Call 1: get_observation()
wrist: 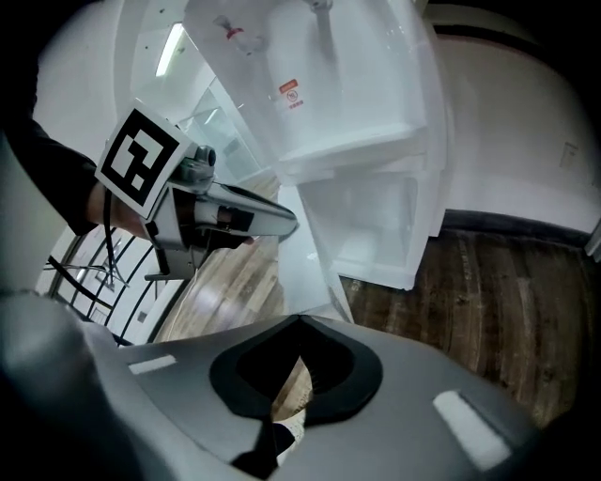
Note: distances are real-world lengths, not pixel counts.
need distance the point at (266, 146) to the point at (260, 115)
Around 61 mm

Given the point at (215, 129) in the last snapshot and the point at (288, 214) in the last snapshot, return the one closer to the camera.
The point at (288, 214) in the last snapshot

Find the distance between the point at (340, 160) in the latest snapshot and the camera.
Around 173 mm

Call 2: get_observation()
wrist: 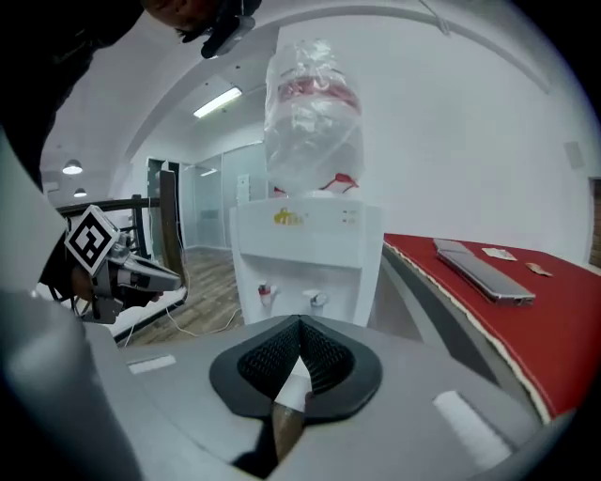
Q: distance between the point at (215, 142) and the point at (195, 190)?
Around 1295 mm

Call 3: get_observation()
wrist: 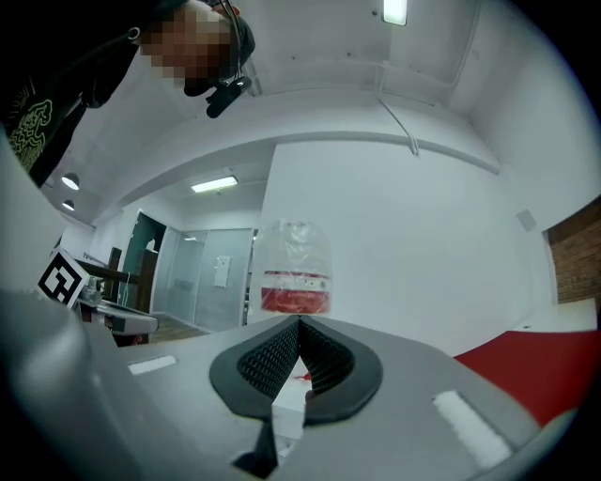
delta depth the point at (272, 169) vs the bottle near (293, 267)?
Around 462 mm

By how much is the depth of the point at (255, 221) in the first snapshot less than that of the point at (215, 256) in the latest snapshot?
2530 mm

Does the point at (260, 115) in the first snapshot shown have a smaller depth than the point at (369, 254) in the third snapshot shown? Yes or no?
Yes

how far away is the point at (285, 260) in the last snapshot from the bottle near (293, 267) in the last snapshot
Around 24 mm

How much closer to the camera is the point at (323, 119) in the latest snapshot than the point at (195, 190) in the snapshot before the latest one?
2153 mm

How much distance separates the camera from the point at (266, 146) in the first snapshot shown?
Around 235 mm

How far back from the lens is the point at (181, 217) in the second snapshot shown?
Around 2831 mm

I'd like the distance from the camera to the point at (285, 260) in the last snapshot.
Around 341 mm

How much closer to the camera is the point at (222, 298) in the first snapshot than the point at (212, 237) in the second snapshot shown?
2391 mm

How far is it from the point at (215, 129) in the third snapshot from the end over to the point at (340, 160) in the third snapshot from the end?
Around 3775 mm

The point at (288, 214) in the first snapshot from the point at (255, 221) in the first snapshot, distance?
Around 39 mm

